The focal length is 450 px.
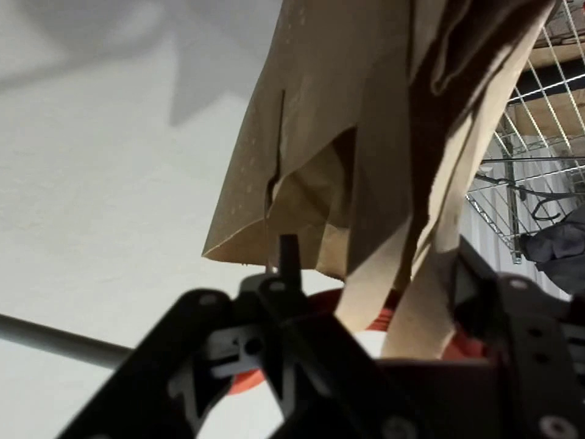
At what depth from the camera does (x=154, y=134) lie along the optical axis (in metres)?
0.540

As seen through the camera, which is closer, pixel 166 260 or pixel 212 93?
pixel 166 260

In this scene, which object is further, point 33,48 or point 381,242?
point 33,48

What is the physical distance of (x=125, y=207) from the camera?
1.625 ft

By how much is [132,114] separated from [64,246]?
174 mm

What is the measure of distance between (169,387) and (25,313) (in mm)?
390

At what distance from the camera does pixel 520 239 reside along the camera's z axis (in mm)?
1069

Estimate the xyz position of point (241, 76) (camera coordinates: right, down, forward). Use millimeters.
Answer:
(-78, -216, 676)

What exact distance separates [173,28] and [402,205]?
57.0cm

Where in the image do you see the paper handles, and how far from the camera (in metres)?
(421, 320), 0.151 metres

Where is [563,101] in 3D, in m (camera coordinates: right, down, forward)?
(0.627, -0.273, 1.038)

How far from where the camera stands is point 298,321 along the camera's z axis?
0.101 m

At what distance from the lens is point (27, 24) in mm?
458

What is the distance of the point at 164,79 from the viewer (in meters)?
0.567

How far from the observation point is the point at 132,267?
0.486m

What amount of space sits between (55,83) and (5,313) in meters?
0.236

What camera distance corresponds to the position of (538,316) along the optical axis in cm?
10.3
